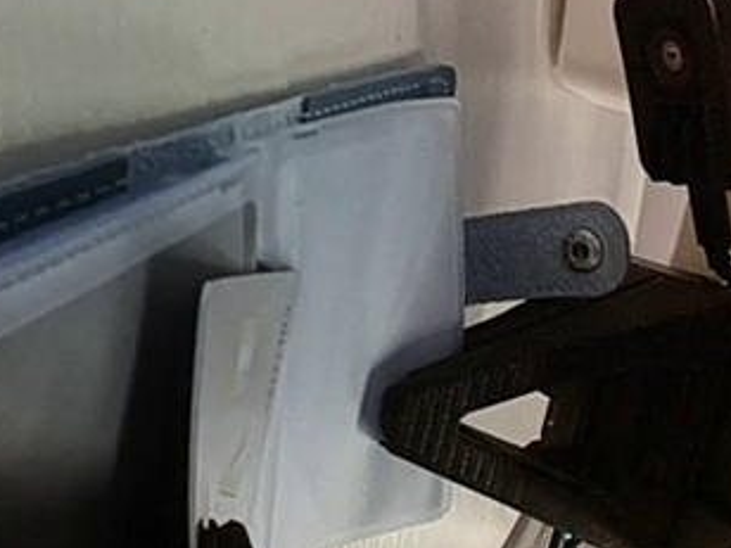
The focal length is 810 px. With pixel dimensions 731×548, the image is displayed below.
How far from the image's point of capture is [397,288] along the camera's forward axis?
155mm

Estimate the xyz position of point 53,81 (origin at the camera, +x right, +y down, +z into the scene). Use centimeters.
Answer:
(-3.3, -2.1, 8.1)

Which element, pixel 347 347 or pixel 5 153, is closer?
pixel 5 153

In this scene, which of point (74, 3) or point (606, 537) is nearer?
point (74, 3)

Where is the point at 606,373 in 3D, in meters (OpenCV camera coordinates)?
(0.052, 0.022, 0.171)

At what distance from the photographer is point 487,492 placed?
17.6 cm

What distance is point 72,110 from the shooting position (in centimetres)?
8.4

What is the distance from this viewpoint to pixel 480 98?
0.210 meters

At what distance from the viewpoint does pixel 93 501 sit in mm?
95

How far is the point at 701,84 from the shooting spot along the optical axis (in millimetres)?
176

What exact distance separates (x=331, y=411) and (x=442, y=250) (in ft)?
0.127

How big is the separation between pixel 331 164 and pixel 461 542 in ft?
0.840

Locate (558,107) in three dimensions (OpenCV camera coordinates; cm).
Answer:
(7.5, -6.0, 29.9)

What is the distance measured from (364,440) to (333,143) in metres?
0.064

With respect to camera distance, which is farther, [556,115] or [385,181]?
[556,115]

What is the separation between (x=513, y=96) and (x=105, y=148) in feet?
0.558

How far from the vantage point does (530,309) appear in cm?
18.8

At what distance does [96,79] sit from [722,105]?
144 millimetres

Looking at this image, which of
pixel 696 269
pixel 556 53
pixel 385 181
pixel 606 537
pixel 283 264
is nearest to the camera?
pixel 283 264

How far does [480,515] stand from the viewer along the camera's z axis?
1.192 feet

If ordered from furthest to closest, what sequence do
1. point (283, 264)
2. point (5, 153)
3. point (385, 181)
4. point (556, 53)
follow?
1. point (556, 53)
2. point (385, 181)
3. point (283, 264)
4. point (5, 153)

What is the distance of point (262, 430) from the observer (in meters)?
0.122

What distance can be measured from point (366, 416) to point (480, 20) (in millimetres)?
104
